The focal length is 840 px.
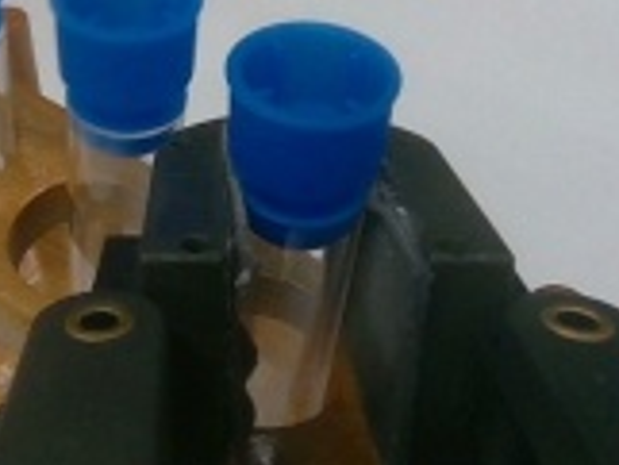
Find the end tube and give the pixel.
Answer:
(309, 205)

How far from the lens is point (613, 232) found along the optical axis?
0.241m

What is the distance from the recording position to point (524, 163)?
0.254 metres

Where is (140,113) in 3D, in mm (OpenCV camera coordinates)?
(-17, -12, 81)

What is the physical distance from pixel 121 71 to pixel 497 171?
19.0 cm

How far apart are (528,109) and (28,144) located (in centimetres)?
18.4

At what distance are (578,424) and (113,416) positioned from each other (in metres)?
0.032

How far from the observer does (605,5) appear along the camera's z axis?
0.309m

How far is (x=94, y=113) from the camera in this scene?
0.268 ft

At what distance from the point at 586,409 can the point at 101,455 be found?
34 mm

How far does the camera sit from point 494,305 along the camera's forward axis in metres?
0.078

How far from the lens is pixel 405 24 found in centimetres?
29.4

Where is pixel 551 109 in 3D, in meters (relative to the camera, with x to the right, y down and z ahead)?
(0.075, -0.039, 0.271)

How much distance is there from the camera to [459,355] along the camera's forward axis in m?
0.080

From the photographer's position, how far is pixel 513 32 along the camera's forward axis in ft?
0.969
